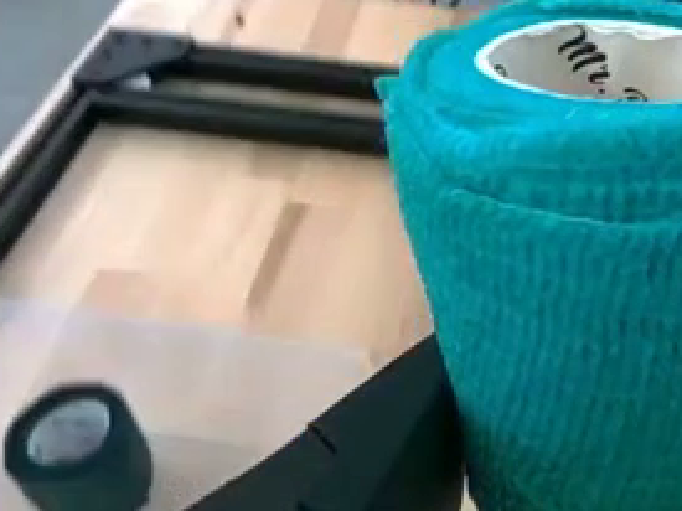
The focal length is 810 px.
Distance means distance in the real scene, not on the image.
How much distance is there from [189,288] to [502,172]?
1.391 ft

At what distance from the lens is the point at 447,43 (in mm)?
83

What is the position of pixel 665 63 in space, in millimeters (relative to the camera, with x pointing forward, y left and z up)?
(80, -34, 20)

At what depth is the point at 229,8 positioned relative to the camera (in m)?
0.66

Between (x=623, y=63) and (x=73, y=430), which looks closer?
(x=623, y=63)

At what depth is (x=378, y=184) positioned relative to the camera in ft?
1.70

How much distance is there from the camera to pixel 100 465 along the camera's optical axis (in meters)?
0.36

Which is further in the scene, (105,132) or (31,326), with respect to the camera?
(105,132)

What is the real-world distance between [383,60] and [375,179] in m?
0.12

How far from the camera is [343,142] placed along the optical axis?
0.53 meters

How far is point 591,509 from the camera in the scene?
7.9 centimetres

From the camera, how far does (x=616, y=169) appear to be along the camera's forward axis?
6.0 cm

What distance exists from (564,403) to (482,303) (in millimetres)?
12

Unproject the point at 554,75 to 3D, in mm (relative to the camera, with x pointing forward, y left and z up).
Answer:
(83, -23, 19)

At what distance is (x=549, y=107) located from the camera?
64 millimetres

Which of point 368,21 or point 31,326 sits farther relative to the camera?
point 368,21

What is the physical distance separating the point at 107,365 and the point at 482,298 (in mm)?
390
